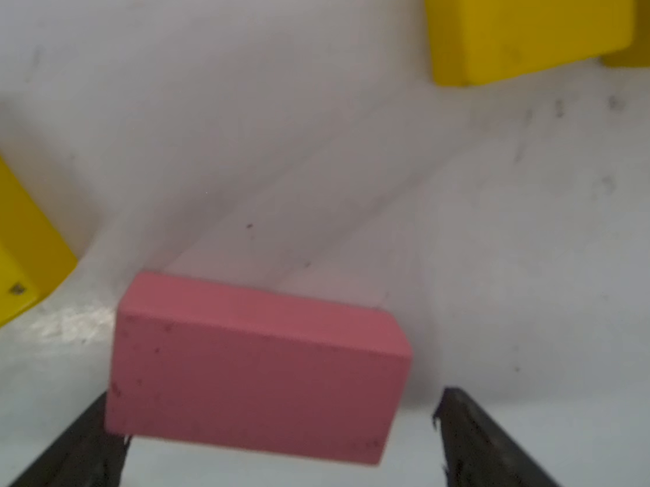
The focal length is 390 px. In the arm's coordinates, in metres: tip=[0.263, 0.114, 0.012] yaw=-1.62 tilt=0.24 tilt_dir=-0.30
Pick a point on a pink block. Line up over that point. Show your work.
Pink block: at (245, 369)
Spot straight below the gripper: (282, 400)
Gap right in the image ≈ -0.008 m
Gap up in the image ≈ 0.023 m
Image right, in the arm's axes = (cos(yaw), sin(yaw)) = (cos(-1.62), sin(-1.62)) = (-0.049, -0.999)
Image up, in the arm's axes = (-sin(yaw), cos(yaw)) = (0.999, -0.049)
Move = gap right × image right + gap up × image up = -0.008 × (-0.049, -0.999) + 0.023 × (0.999, -0.049) = (0.023, 0.007) m
New position = tip + move = (0.263, 0.114) + (0.023, 0.007) = (0.286, 0.121) m
Length of the move = √(0.023² + 0.007²) = 0.024 m
Lined up before moving (within 0.02 m)? 0.024 ≥ 0.02, so no
